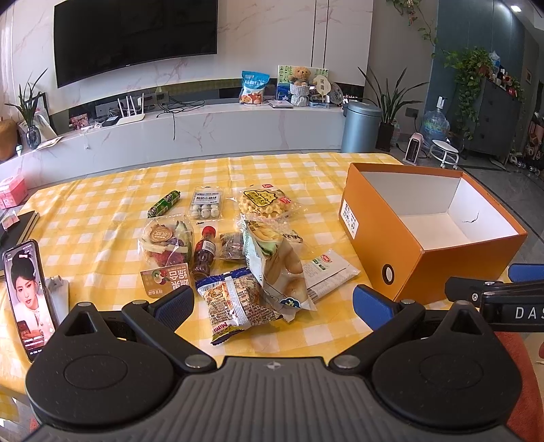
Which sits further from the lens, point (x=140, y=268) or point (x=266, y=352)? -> point (x=140, y=268)
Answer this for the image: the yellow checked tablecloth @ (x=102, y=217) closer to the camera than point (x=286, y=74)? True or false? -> true
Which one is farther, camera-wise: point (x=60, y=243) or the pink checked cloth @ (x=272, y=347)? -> no pink checked cloth visible
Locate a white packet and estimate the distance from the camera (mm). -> (x=326, y=272), 354 mm
